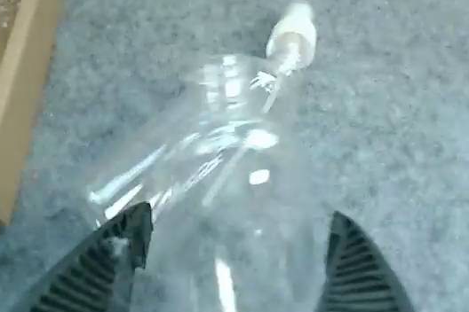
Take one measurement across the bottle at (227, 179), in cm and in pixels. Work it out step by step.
Actual size ≈ 9.3 cm
Endpoints: (88, 184), (304, 177)
Apparent size = √((304 - 88)² + (184 - 177)²) = 216 px
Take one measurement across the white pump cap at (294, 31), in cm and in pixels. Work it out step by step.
Actual size ≈ 2.2 cm
Endpoints: (275, 25), (316, 38)
Apparent size = √((316 - 275)² + (38 - 25)²) = 43 px
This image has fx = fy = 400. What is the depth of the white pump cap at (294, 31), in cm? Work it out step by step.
Distance = focal length · actual size / apparent size = 400 · 2.2 / 43 = 20.5 cm
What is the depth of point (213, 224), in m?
0.16
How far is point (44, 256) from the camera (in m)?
0.15
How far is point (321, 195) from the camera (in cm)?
17.6
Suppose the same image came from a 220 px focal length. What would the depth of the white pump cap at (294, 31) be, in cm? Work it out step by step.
Distance = focal length · actual size / apparent size = 220 · 2.2 / 43 = 11.3 cm
